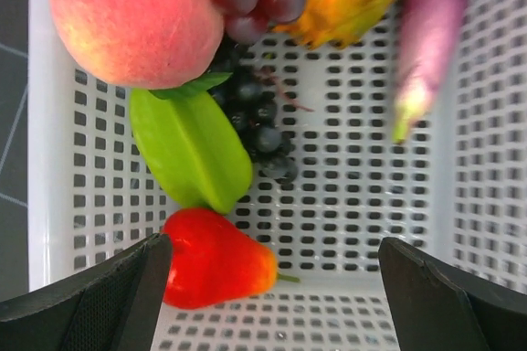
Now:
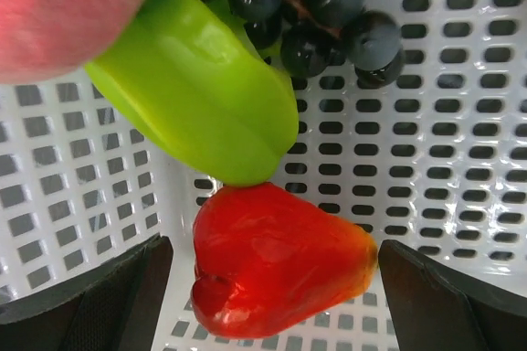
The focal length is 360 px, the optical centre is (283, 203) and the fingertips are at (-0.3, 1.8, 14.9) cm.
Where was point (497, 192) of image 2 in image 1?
[363, 239]
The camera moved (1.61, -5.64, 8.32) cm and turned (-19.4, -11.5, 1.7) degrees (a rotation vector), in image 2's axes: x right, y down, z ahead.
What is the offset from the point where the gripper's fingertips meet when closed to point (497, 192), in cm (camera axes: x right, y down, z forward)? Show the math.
In image 1: (363, 239)
Lens distortion: small
Without the rotation = (363, 239) rotated by (19.4, 11.5, -1.7) degrees = (447, 109)
Disparity in y = 109 − 192 = -83 px
Pixels from centre = 109 − 203 = -94 px
Depth = (focal length × move down − pixels from centre × move ahead) / disparity = (360 × (-5.64) − (-94) × 8.32) / (-83) = (-2030.4 − (-782.08)) / (-83) = -1248.32 / (-83) = 15.0 cm
Right of the camera = (x − centre x) × depth / focal length = (497 − 283) × 15.0 / 360 = 8.9 cm
Down from the camera = (y − centre y) × depth / focal length = (192 − 203) × 15.0 / 360 = -0.5 cm
Offset = (right, down, depth) − fingertips = (8.9, -0.5, 15.0) − (-0.3, 1.8, 14.9) = (9.2, -2.3, 0.1) cm
If I closed now, would that point be between the fingertips? no
